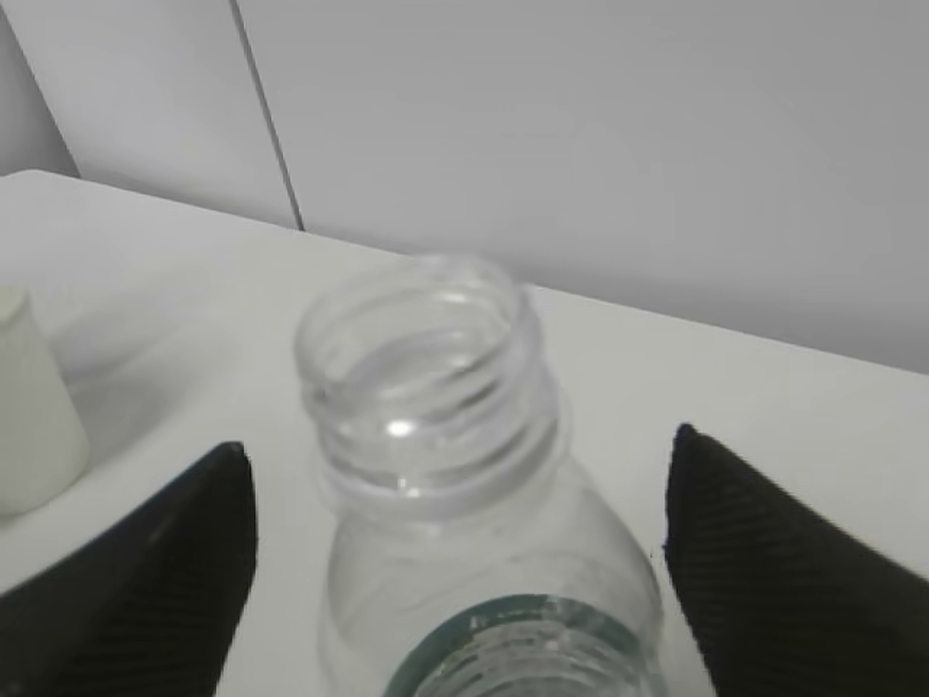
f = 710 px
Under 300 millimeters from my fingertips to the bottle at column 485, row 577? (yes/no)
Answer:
yes
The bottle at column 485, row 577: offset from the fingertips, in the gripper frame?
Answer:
right 10 millimeters, down 117 millimeters and forward 96 millimeters
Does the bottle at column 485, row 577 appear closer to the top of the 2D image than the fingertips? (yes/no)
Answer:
no
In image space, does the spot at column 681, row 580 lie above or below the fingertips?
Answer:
below
